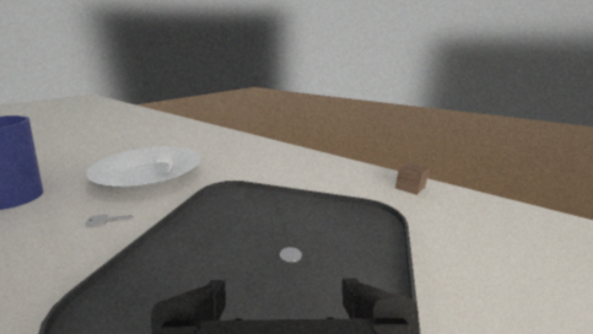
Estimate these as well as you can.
How far to the side of the end effector does the key lie?
0.188 m left
How far off are the gripper fingertips from the coin?
around 0.085 m
Identify whether the end effector should move up or down in the wrist image to point at the cup.
up
Determine the displacement, expressed in the gripper frame, that brings the fingertips to the plate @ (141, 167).
0.210 m left, then 0.089 m up, then 0.265 m forward
